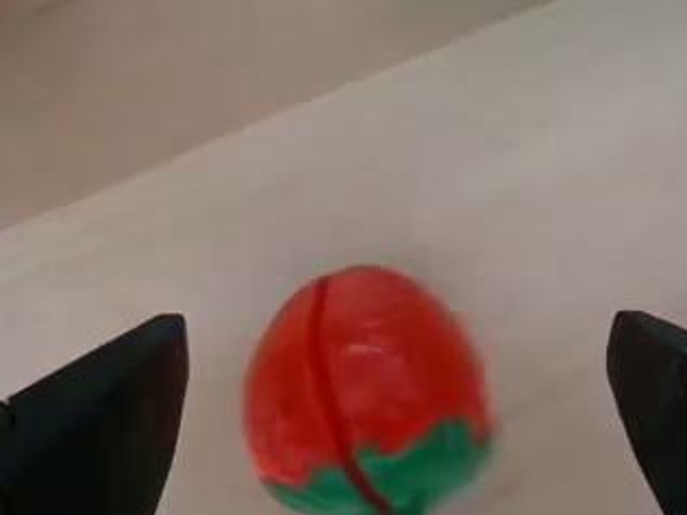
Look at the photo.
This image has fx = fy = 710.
width of the red tomato-like fruit?
Answer:
Close to 4.6 cm.
What distance is the red tomato-like fruit from the camera at?
Answer:
11.7 cm, roughly.
